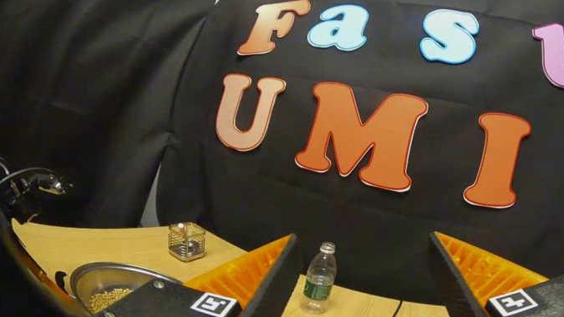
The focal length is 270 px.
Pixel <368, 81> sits 74 cm from the camera.
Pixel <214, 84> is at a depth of 105 cm.
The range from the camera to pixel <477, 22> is 58 cm.
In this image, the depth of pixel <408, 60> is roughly 68 cm.
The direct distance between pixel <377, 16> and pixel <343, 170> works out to 57 cm.
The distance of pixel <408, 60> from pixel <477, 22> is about 28 cm.
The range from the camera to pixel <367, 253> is 72 cm.
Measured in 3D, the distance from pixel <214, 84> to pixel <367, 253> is 89 cm.
